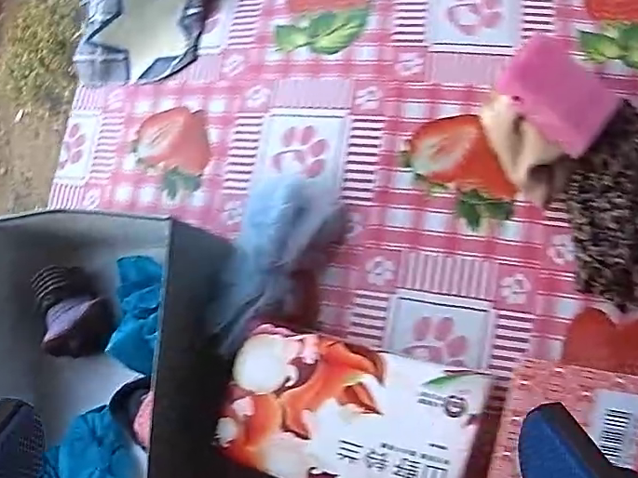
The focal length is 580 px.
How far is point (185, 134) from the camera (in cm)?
48.1
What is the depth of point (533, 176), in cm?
32.2
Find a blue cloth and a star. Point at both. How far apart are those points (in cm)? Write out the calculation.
Blue cloth: pixel (141, 277), depth ≈ 43.6 cm
Star: pixel (145, 25), depth ≈ 50.3 cm
Offset in the image plane ≈ 23.1 cm
Depth offset = 50.3 - 43.6 = 6.7 cm
Total distance = √(offset in the image plane² + depth offset²) = √(23.1² + 6.7²) = 24.1 cm
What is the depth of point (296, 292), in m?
0.40
